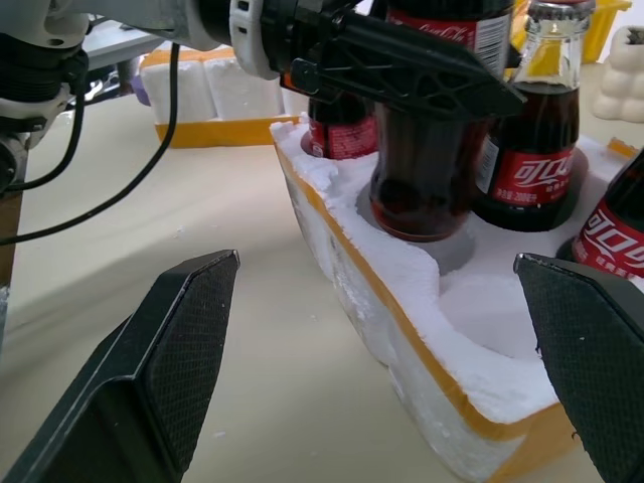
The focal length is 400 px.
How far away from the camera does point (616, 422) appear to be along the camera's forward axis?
0.064 m

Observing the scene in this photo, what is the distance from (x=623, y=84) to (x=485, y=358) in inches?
18.22

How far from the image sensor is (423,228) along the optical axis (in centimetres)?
21.3

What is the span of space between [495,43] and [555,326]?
0.127m

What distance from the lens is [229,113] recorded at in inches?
18.28

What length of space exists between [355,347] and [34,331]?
10.14 inches

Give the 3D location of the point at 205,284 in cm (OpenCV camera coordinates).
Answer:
(-2.2, 0.9, 7.9)

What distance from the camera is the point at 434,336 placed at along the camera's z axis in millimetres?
153

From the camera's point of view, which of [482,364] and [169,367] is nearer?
[169,367]

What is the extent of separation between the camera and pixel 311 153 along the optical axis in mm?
281

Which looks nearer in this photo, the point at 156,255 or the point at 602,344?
the point at 602,344

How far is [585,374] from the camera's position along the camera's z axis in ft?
0.238

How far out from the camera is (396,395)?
0.756 feet

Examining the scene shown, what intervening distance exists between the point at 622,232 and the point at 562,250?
4.6 centimetres

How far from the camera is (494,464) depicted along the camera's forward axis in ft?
0.531

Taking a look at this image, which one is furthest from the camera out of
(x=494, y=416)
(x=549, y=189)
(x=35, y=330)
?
(x=35, y=330)

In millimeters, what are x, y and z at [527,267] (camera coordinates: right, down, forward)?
(52, 6, 97)

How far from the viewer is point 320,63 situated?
0.151m

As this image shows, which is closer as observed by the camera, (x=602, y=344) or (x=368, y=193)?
(x=602, y=344)

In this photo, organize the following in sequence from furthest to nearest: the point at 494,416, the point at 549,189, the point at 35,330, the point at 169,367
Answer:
the point at 35,330 → the point at 549,189 → the point at 494,416 → the point at 169,367

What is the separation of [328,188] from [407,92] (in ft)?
0.309

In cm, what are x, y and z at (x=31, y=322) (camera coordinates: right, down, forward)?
(-23.6, 6.7, 32.2)

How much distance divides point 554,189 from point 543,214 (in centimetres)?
1.5
